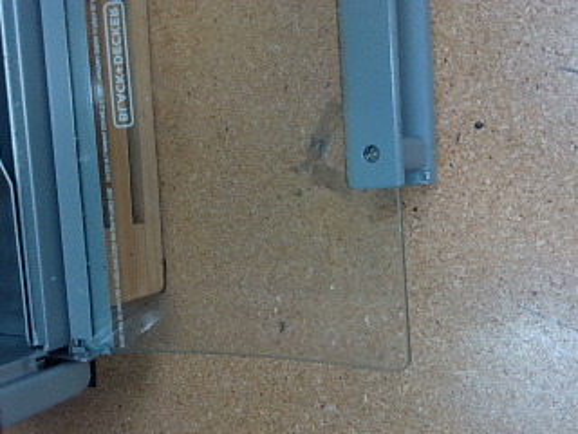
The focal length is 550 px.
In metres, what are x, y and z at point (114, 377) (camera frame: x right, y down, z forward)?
(-0.123, 0.108, 0.373)

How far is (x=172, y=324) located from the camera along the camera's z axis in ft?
1.14

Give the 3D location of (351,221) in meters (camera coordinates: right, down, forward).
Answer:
(0.028, 0.003, 0.293)

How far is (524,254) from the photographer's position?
25.6 centimetres

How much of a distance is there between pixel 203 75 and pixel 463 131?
0.15 m

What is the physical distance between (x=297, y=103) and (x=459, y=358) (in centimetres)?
15.6

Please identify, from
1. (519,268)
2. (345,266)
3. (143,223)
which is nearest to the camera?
(519,268)

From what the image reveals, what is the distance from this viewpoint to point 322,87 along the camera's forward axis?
0.29 metres

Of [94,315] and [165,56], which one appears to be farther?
[165,56]

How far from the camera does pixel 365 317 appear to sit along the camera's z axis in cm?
29.2

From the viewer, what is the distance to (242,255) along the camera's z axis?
1.059ft

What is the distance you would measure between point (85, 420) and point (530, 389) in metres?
0.29

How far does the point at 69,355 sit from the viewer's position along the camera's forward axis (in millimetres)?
284

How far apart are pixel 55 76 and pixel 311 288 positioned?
0.559 feet

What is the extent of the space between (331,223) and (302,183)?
0.090 ft

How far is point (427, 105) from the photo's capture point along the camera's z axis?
249mm

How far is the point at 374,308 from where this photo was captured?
0.29m

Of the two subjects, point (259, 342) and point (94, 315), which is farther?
point (259, 342)

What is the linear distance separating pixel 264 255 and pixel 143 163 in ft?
0.30

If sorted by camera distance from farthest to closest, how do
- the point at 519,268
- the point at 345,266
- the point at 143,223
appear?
the point at 143,223
the point at 345,266
the point at 519,268

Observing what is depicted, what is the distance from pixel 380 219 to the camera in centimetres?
28.6

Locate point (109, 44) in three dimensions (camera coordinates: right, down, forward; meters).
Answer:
(-0.102, -0.092, 0.299)

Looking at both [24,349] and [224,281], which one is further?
[224,281]
